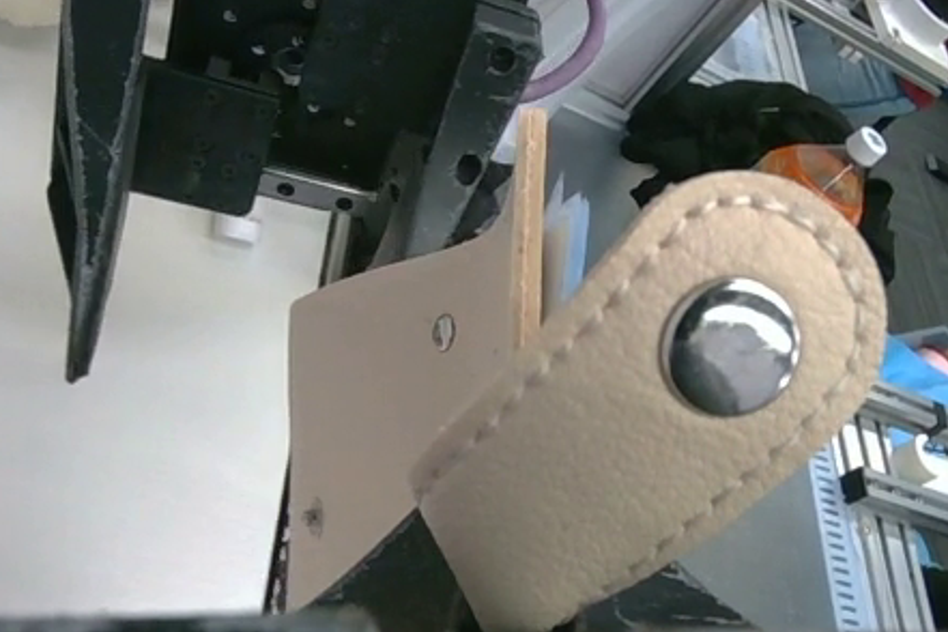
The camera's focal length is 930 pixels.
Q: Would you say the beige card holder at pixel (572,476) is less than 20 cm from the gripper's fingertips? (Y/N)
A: Y
